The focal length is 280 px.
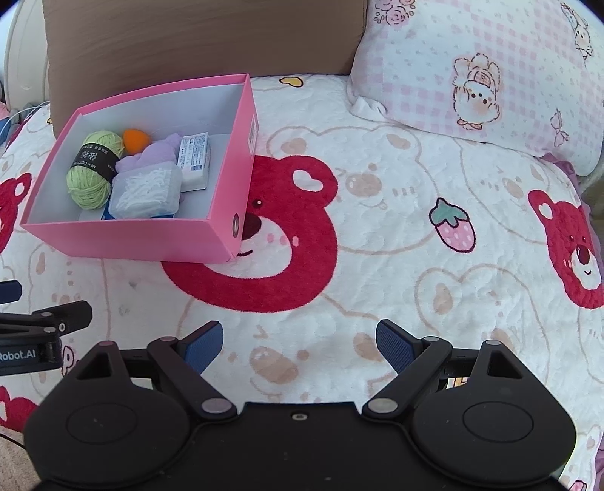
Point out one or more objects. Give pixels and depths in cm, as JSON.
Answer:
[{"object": "checked pink pillow", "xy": [490, 68], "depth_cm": 28.2}]

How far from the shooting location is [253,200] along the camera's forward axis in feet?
1.092

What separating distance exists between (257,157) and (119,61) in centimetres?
30.6

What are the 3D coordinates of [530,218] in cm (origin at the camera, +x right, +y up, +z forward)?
(35.7, 6.5, 32.0)

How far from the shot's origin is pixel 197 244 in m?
0.251

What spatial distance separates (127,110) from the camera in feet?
0.984

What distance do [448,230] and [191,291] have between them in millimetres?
315

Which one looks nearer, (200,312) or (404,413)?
(404,413)

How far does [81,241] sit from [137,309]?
0.348 ft

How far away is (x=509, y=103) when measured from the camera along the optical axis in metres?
0.310

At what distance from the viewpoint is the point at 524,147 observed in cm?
35.6

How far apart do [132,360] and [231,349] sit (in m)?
0.201

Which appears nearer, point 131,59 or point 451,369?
point 451,369

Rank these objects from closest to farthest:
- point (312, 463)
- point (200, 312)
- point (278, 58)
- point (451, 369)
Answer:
point (312, 463)
point (451, 369)
point (200, 312)
point (278, 58)

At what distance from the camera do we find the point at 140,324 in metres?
0.275

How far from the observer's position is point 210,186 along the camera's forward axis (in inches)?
13.29

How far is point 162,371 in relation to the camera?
6.8 centimetres

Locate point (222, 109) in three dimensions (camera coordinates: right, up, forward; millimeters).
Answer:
(-100, 198, 321)
